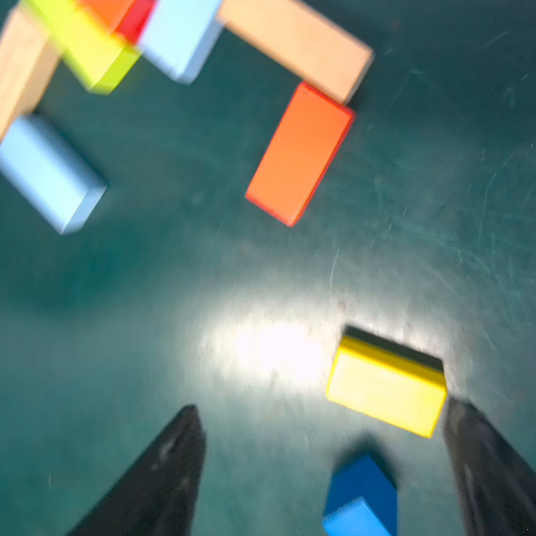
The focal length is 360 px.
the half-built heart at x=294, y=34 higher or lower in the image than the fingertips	higher
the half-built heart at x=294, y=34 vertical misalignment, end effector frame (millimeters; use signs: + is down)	-91
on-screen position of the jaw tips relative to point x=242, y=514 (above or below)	above
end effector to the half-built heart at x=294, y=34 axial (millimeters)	127
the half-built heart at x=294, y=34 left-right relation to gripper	left
